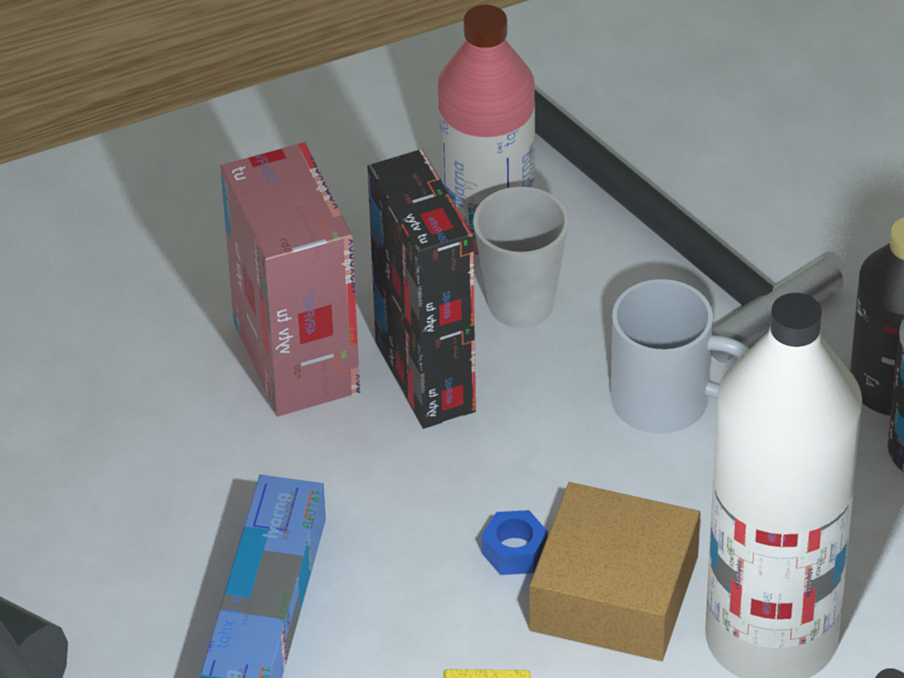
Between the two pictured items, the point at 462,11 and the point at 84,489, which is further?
the point at 462,11

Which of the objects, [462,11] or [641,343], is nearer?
[641,343]

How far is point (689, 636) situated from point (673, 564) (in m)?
0.055

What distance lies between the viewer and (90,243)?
271.2cm

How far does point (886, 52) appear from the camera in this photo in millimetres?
2834

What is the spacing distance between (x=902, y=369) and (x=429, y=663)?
1.216 feet

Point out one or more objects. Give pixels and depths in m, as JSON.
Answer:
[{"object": "box", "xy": [422, 288], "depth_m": 2.481}]

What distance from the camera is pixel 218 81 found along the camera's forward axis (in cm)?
381.3

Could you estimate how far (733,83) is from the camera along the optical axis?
2814mm

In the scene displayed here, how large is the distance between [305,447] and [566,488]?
201 mm

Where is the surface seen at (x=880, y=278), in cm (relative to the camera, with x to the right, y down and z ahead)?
(28.8, -4.1, 251.5)

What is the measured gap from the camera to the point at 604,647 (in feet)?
8.047

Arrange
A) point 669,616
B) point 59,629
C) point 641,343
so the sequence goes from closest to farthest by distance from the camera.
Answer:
point 59,629 → point 669,616 → point 641,343

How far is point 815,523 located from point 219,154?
2.150 ft

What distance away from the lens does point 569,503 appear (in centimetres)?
247.4

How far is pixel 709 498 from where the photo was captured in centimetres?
253.9

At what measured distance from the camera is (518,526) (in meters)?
2.509

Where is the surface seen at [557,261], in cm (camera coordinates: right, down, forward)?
(7.4, -5.4, 260.7)
